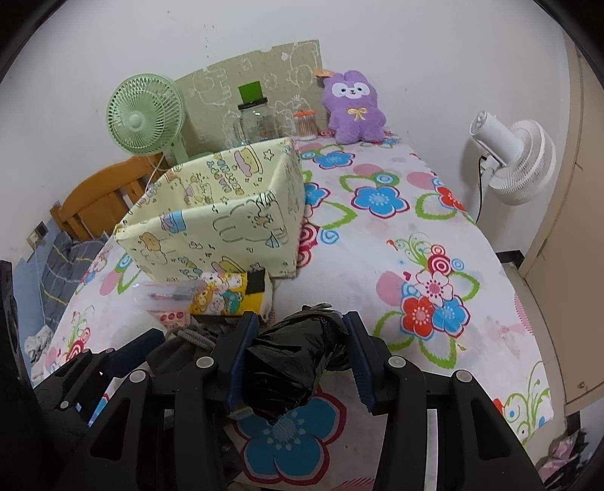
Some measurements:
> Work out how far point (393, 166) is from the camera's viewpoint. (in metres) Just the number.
0.374
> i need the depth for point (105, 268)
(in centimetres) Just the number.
33.4
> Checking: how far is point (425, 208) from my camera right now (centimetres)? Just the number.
27.6
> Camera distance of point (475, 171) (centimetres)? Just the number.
61.9
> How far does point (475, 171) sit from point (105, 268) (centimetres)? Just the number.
110.2
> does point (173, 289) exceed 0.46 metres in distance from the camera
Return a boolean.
false
